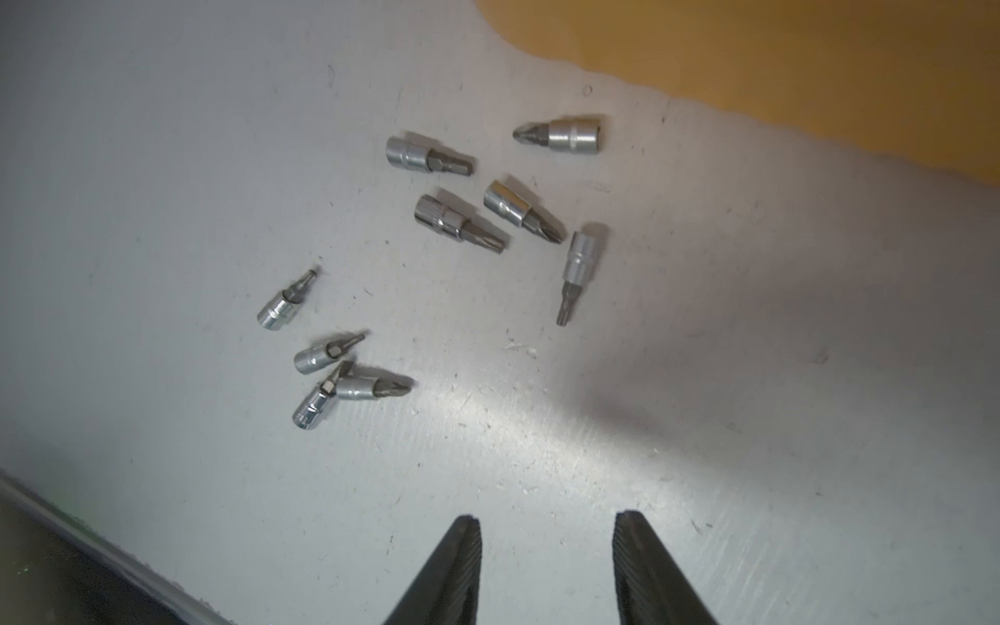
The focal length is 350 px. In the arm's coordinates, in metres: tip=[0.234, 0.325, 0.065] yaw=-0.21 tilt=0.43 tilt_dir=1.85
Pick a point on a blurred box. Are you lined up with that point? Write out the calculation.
Blurred box: at (784, 70)
Where the gripper would land: (550, 443)
Error right in the picture ≈ 0.074 m
Error up in the picture ≈ 0.126 m
Picture right, in the arm's axes = (cos(yaw), sin(yaw)) = (cos(-0.21), sin(-0.21)) = (0.978, -0.208)
Picture up, in the arm's axes = (-sin(yaw), cos(yaw)) = (0.208, 0.978)
Move = error right * picture right + error up * picture up = 0.074 * (0.978, -0.208) + 0.126 * (0.208, 0.978) = (0.099, 0.108) m
Target = tip + move = (0.234, 0.325) + (0.099, 0.108) = (0.333, 0.433) m
Distance to move = sqrt(0.099^2 + 0.108^2) = 0.147 m
Lined up (within 0.02 m)? 0.147 >= 0.02, so no
